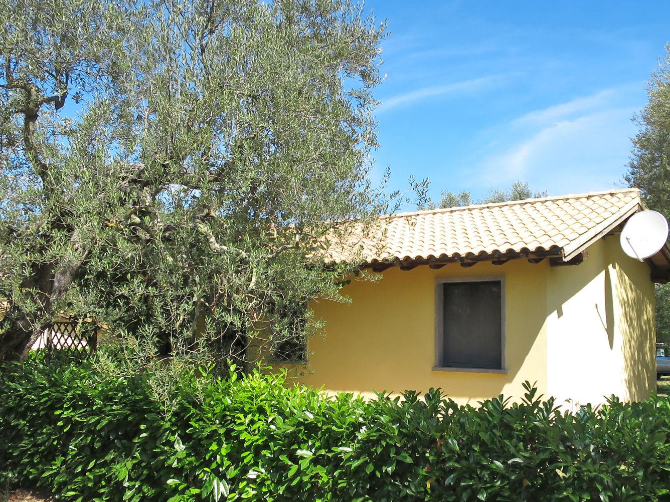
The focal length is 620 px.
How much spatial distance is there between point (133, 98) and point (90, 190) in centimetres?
148

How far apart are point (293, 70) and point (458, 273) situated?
4.29m

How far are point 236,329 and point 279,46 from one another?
304cm

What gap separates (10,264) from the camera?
604 cm

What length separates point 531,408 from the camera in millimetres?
5177

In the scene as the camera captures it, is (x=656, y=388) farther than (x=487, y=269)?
Yes

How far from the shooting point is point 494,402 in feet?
17.8

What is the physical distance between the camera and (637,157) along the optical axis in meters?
19.9

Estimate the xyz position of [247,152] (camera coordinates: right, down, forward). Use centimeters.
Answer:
(-89, -99, 634)

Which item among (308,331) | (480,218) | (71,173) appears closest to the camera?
(71,173)

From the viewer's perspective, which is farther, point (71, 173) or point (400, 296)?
point (400, 296)

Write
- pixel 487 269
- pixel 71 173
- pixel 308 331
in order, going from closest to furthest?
1. pixel 71 173
2. pixel 308 331
3. pixel 487 269

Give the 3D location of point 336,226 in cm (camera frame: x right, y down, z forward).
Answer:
(2, -28, 718)

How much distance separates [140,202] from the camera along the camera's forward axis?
259 inches

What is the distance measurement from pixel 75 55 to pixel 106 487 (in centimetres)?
481

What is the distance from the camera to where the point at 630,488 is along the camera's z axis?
181 inches

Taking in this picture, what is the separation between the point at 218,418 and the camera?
602cm

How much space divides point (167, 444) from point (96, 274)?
2.07 meters

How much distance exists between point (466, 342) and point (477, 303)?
0.61m

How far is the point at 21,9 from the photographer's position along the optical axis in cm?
692

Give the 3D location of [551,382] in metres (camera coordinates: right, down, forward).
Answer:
(3.01, 1.84, 8.54)

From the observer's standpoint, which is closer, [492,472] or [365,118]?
[492,472]

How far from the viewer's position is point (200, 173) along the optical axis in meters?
6.45
